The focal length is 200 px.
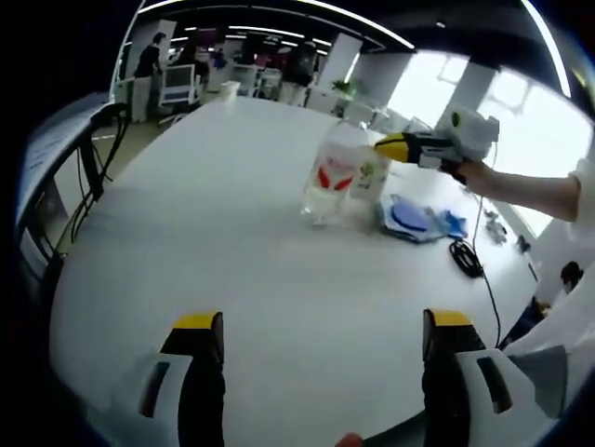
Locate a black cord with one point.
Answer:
(469, 259)

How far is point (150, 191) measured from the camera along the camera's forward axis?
0.724 feet

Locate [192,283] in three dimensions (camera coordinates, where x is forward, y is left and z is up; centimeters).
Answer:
(16.8, 12.7, -5.5)

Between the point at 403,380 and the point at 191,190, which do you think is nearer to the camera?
the point at 403,380

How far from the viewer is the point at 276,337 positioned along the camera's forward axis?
0.163 metres

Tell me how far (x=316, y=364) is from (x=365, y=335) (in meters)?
0.066

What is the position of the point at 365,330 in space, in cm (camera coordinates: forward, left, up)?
(19.6, -5.5, -11.2)

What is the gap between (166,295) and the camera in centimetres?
14.6

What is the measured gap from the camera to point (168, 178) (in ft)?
0.831

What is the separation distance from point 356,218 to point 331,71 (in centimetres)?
585.0

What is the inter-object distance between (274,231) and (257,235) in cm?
2.5

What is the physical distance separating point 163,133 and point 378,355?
2.052 ft

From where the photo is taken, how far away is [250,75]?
1.961m

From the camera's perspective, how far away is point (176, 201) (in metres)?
0.229

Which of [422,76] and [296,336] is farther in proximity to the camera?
[422,76]

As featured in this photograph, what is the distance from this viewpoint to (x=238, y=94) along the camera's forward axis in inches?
83.12

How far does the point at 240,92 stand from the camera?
2101mm

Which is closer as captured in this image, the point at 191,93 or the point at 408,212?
the point at 408,212
